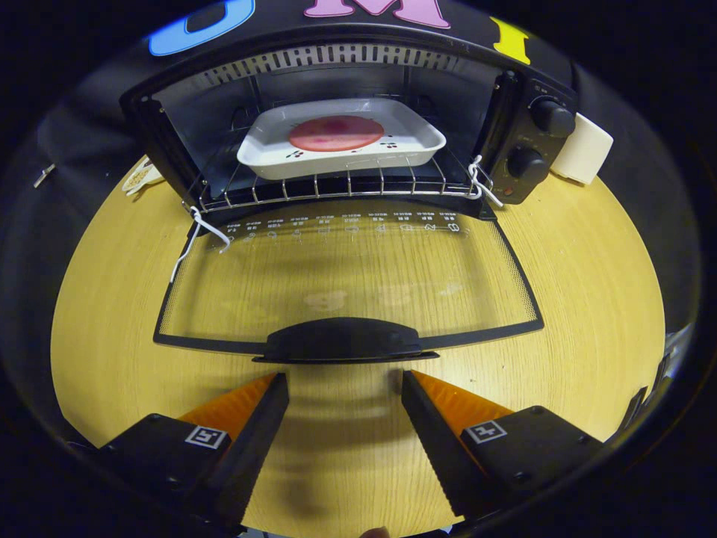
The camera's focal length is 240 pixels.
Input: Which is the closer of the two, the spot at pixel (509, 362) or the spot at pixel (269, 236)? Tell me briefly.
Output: It looks like the spot at pixel (509, 362) is nearer.
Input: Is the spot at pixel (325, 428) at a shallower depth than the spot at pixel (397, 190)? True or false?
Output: true
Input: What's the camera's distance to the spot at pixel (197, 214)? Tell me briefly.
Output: Approximately 0.176 meters.
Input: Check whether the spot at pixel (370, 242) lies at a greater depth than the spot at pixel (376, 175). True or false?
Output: true
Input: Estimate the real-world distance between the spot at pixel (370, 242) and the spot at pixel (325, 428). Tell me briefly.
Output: 0.175 meters
